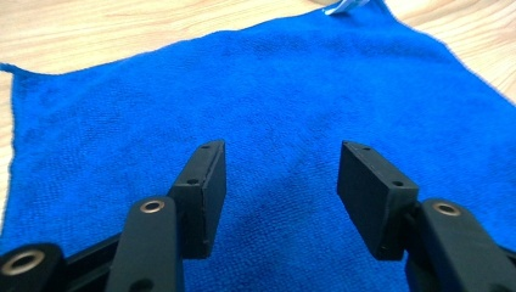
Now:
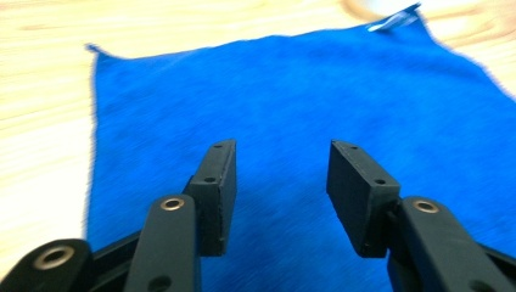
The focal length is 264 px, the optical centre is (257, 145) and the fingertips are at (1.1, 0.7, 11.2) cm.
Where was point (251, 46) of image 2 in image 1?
[194, 46]
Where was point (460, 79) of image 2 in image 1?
[423, 60]
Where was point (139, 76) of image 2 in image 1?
[68, 92]
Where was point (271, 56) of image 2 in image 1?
[217, 55]
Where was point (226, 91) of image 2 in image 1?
[167, 99]
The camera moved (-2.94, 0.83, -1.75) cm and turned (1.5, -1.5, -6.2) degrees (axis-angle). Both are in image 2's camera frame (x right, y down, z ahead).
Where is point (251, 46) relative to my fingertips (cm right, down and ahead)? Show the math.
Match in image 1: (194, 46)
Lens distortion: small
With the camera's turn undone = (194, 46) rotated by (-1.5, 1.5, 6.2) degrees = (212, 49)
Parallax in x = 212 - 251 = -39 px
Pixels from centre = 212 - 257 = -45 px
Depth = (focal length * move right - pixels from centre * move ahead) / parallax = (264 * (-2.94) - (-45) * (-1.75)) / (-39) = (-776.16 - 78.75) / (-39) = -854.91 / (-39) = 21.9 cm
Right of the camera = (x - centre x) * depth / focal length = (251 - 257) * 21.9 / 264 = -0.5 cm
Down from the camera = (y - centre y) * depth / focal length = (46 - 145) * 21.9 / 264 = -8.2 cm
Offset = (right, down, depth) - fingertips = (-0.5, -8.2, 21.9) - (1.1, 0.7, 11.2) = (-1.6, -8.9, 10.7) cm
Between the fingers? no
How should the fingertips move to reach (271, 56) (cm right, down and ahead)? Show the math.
Match in image 1: (217, 55)
Lens distortion: small
With the camera's turn undone = (217, 55) rotated by (-1.5, 1.5, 6.2) degrees = (234, 60)
Parallax in x = 234 - 271 = -37 px
Pixels from centre = 234 - 257 = -23 px
Depth = (focal length * move right - pixels from centre * move ahead) / parallax = (264 * (-2.94) - (-23) * (-1.75)) / (-37) = (-776.16 - 40.25) / (-37) = -816.41 / (-37) = 22.1 cm
Right of the camera = (x - centre x) * depth / focal length = (271 - 257) * 22.1 / 264 = 1.2 cm
Down from the camera = (y - centre y) * depth / focal length = (56 - 145) * 22.1 / 264 = -7.5 cm
Offset = (right, down, depth) - fingertips = (1.2, -7.5, 22.1) - (1.1, 0.7, 11.2) = (0.1, -8.2, 10.9) cm
Between the fingers? no
